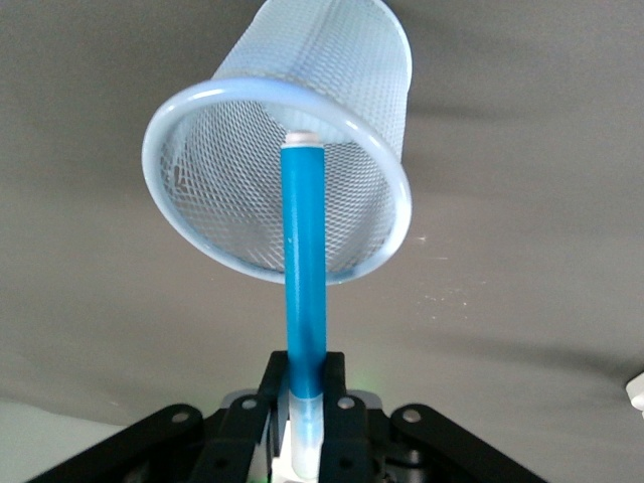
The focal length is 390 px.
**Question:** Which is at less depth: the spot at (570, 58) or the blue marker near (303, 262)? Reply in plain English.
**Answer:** Closer: the blue marker near (303, 262)

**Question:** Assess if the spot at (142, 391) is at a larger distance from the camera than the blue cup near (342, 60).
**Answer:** Yes

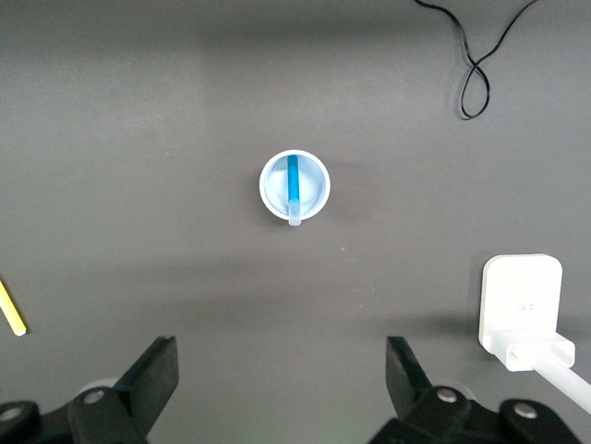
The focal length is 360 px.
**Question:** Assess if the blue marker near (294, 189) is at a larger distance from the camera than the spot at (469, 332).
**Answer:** No

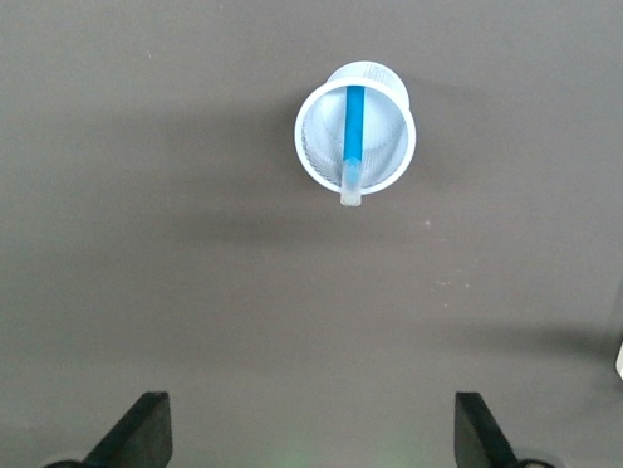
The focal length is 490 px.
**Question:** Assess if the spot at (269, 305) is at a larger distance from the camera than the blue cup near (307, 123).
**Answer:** Yes

